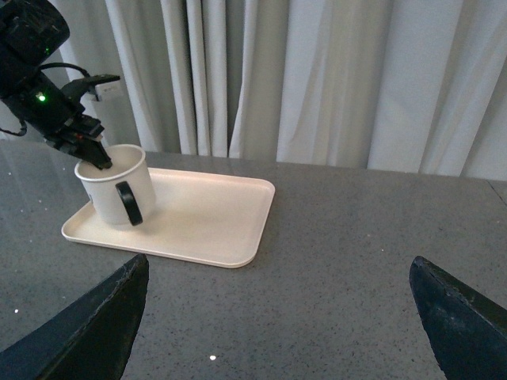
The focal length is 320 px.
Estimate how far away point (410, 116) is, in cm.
56.3
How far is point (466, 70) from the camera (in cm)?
49.6
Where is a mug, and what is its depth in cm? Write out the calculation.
Position in the image: (120, 191)
Endpoints: (92, 202), (148, 171)
Apparent size = √((148 - 92)² + (202 - 171)²) = 64 px
Actual size ≈ 8.8 cm
Depth = focal length × actual size / apparent size = 320 × 8.8 / 64 = 44.0 cm
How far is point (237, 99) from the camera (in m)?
0.64
